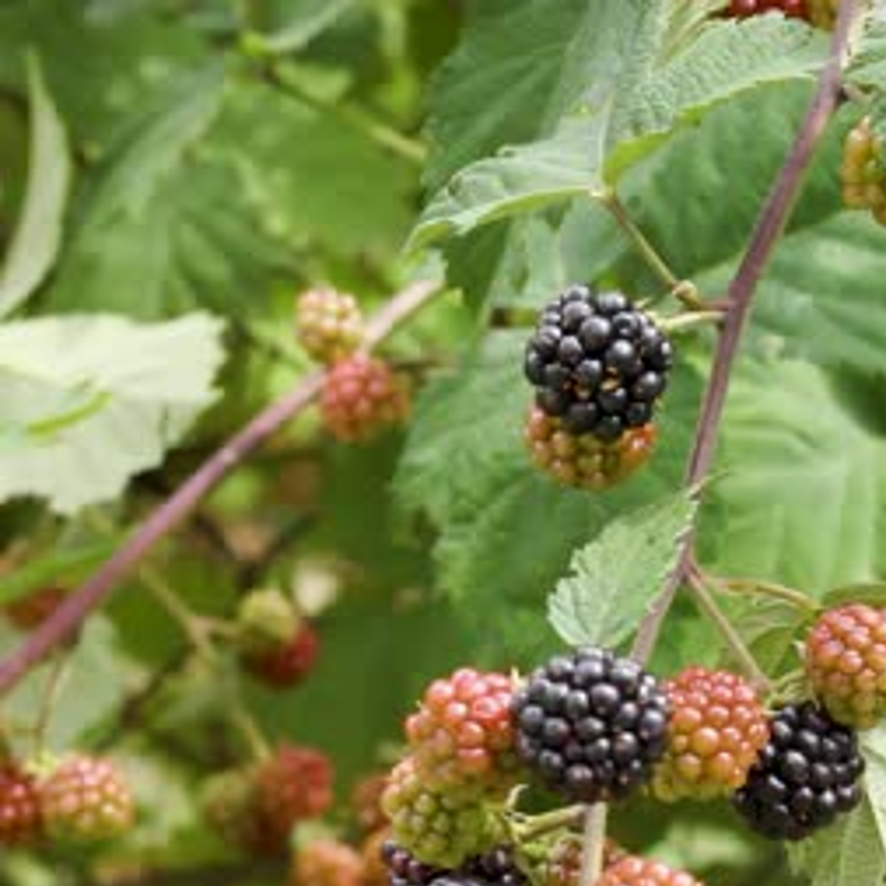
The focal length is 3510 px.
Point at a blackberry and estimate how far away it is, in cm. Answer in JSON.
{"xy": [597, 362], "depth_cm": 44.0}
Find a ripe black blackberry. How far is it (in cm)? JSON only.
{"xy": [593, 723], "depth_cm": 40.0}
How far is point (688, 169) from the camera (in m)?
0.58
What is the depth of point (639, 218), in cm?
58.4
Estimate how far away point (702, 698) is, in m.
0.42
